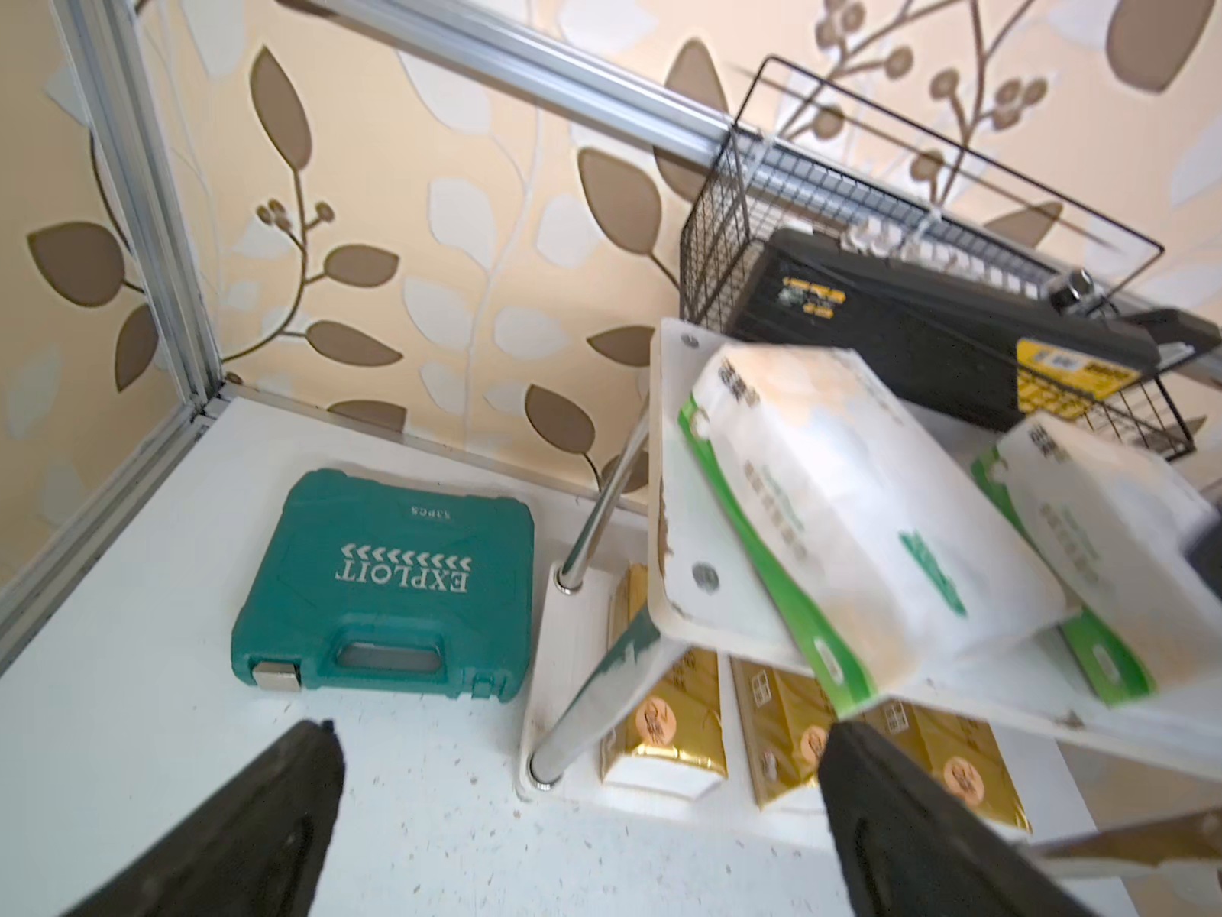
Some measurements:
which is bigger, the green tool case at pixel [389, 594] or the soft white pack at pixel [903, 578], in real life?

green tool case

Which way across the photo must the soft white pack be dragged so that it reaches the green tool case at pixel [389, 594]? Answer right or left.

left

To end up at the green tool case at pixel [389, 594], does the soft white pack have to move farther from the camera or closer to it?

farther

